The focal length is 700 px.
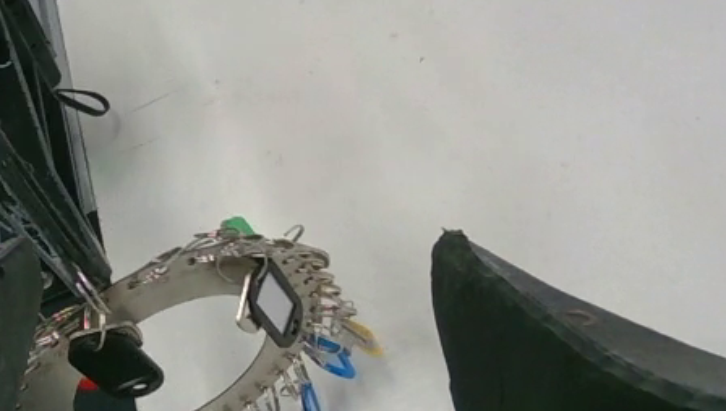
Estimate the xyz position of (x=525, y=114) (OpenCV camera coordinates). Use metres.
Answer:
(0.106, -0.062, 0.488)

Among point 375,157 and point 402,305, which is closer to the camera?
point 402,305

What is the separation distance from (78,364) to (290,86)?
34.0 centimetres

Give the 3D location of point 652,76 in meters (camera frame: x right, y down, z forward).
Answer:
(0.184, -0.084, 0.485)

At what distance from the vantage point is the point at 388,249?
0.451 metres

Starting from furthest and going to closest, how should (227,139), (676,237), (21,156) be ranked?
1. (227,139)
2. (676,237)
3. (21,156)

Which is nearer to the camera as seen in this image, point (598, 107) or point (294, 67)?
point (598, 107)

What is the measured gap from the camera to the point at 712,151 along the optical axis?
0.449 metres

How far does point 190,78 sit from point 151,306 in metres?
0.361

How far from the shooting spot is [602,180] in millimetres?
451

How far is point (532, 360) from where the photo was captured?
0.340ft

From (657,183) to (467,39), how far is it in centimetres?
17.1

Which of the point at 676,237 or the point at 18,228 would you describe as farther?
the point at 676,237

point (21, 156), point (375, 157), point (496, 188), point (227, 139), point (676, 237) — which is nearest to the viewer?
point (21, 156)

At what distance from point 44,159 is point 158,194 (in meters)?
0.315

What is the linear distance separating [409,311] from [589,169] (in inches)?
5.60

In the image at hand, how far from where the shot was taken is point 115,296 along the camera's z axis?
0.760ft

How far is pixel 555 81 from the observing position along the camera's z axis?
0.498m

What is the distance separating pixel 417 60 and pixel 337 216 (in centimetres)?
14.2

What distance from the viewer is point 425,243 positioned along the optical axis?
1.471 ft

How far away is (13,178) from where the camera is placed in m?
0.194

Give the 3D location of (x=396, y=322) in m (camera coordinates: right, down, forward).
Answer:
(0.018, 0.068, 0.423)

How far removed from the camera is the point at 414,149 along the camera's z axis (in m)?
0.489
